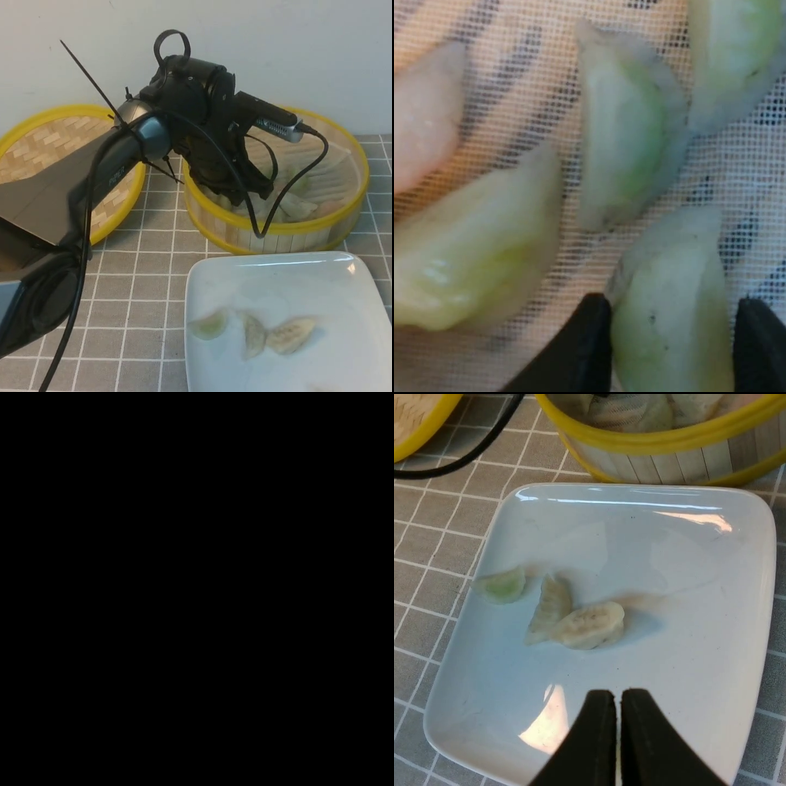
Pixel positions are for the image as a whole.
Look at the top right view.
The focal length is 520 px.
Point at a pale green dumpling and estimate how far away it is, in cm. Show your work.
Position in the image: (669, 264)
Edge pixels: (611, 314), (727, 305)
Span in pixels = sqrt((727 - 611)**2 + (314 - 305)**2) = 116 px
Actual span ~ 2.4 cm
Depth = focal length * actual span / span in pixels = 520 * 2.4 / 116 = 10.8 cm
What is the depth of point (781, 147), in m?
0.120
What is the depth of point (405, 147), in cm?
11.0
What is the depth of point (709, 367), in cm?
10.3
